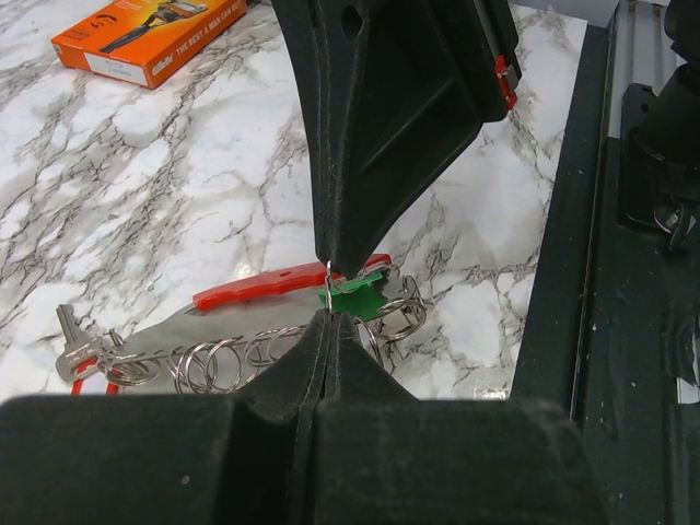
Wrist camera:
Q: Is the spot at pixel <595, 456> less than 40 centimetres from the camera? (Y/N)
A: Y
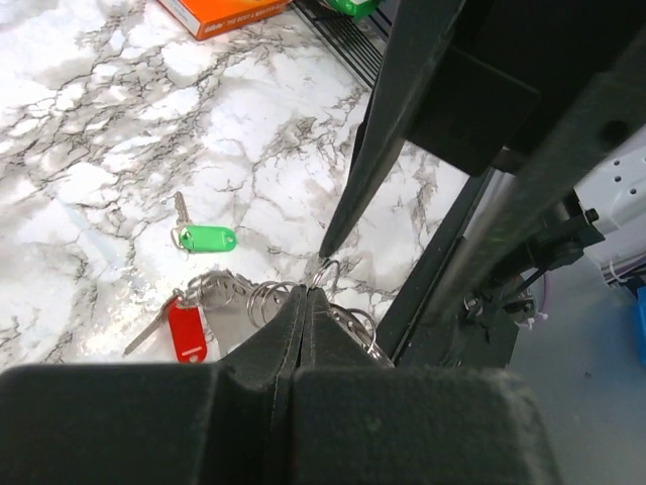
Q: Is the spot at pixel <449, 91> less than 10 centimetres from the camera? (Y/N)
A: N
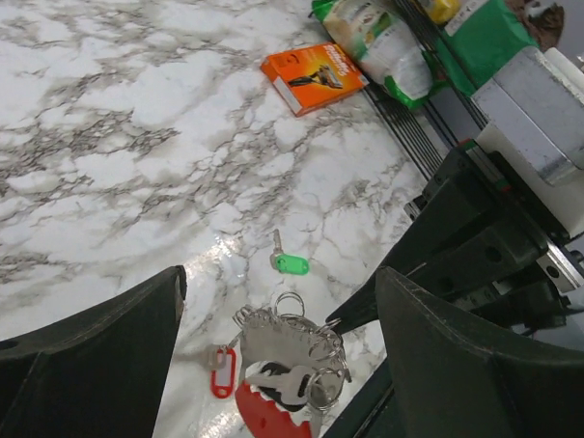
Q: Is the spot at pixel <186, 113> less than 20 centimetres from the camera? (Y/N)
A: N
